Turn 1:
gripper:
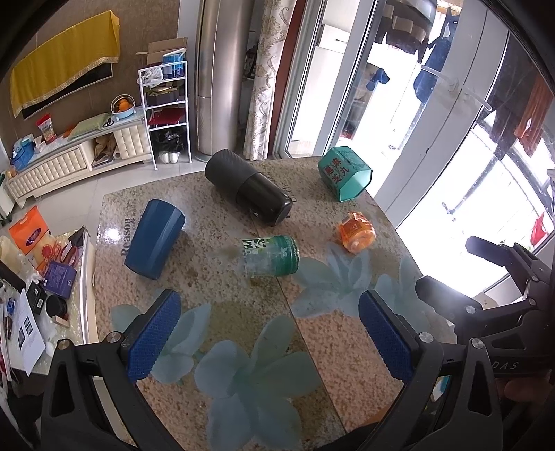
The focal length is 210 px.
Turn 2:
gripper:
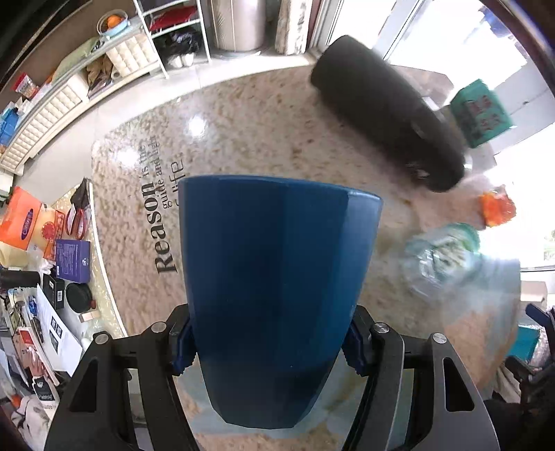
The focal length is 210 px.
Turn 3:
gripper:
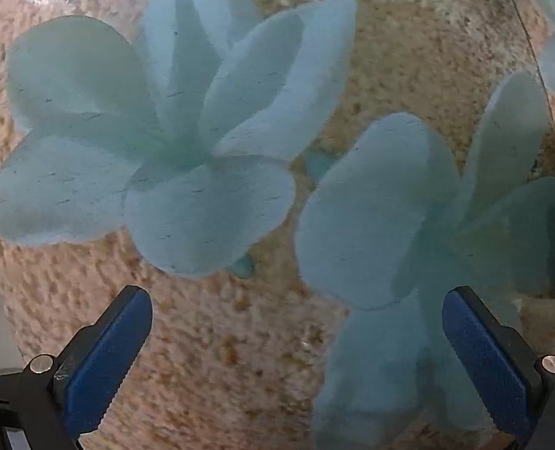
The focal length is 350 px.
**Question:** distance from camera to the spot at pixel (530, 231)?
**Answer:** around 0.162 meters

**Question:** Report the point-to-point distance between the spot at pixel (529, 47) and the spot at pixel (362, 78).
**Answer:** around 0.123 meters

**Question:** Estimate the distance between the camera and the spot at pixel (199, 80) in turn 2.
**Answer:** around 1.025 meters

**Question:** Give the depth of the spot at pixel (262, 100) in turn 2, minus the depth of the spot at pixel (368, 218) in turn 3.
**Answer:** 0.046 meters

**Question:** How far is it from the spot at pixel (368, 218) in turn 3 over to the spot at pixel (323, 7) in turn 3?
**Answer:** around 0.099 meters

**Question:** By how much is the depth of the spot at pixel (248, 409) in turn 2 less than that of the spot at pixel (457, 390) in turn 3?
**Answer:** 0.099 meters

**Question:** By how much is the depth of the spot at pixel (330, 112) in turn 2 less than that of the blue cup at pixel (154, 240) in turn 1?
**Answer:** 0.091 meters

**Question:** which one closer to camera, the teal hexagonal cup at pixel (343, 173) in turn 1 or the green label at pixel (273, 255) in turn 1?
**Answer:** the green label

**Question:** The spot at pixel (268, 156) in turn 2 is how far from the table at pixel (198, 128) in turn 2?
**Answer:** around 0.079 meters

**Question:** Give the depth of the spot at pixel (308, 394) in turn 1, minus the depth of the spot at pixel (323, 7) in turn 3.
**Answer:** 0.105 meters

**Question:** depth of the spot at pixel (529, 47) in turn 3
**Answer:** around 0.151 meters

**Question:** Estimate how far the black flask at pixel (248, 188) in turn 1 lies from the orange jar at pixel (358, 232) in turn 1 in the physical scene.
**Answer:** around 0.209 meters

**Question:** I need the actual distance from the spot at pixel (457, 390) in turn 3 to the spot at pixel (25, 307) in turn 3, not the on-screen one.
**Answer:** around 0.233 meters

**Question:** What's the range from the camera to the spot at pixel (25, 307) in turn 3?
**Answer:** around 0.136 meters

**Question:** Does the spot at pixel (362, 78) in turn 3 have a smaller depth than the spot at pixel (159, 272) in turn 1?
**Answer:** yes

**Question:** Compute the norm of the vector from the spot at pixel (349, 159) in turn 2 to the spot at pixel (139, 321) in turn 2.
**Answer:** around 0.260 meters

